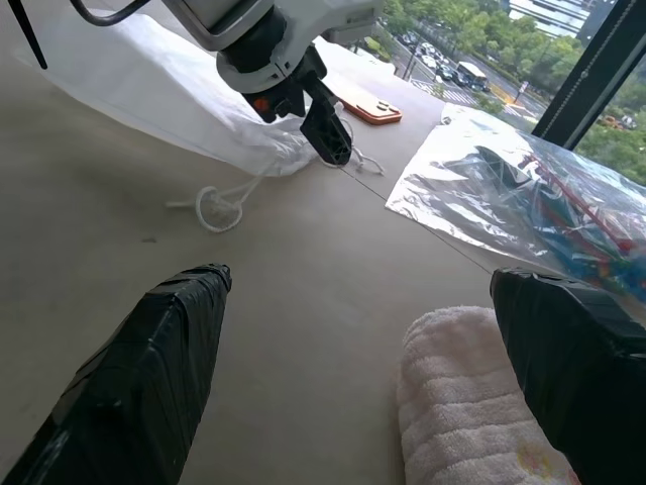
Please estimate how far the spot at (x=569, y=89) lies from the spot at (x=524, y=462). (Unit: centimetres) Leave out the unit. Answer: 75.3
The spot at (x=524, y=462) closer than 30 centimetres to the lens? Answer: yes
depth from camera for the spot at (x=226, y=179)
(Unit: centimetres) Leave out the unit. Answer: 31.1
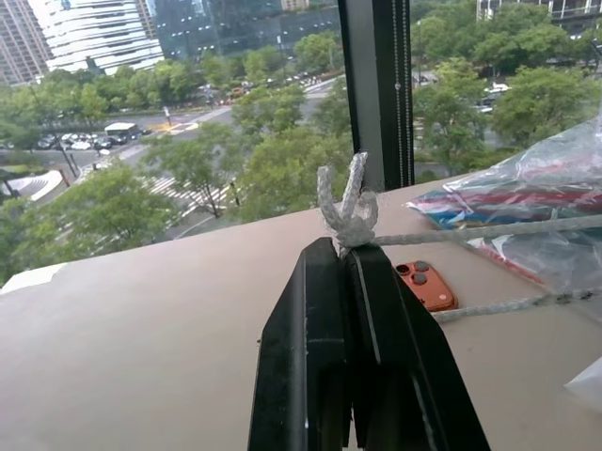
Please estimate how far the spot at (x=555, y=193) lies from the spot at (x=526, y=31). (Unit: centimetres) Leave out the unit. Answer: 89.5
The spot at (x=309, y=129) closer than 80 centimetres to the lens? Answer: no
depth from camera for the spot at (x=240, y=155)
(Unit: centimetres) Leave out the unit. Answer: 110.9
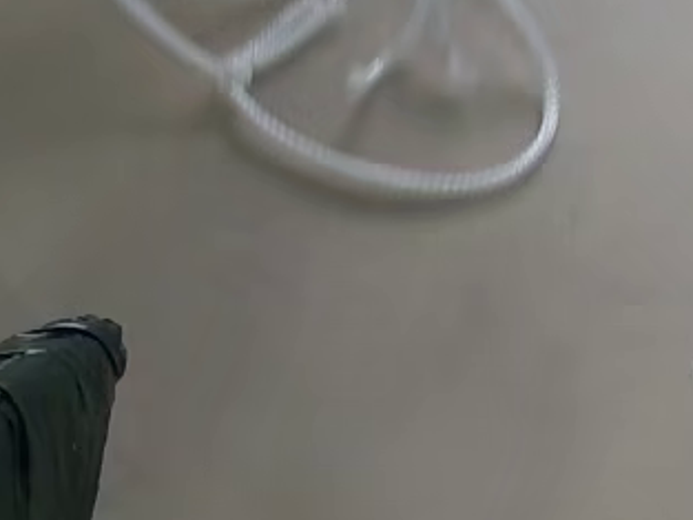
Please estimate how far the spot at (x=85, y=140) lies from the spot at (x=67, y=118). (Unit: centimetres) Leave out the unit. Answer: 0.6
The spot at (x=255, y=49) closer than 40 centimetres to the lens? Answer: yes
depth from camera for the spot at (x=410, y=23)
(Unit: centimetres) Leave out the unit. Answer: 17.9
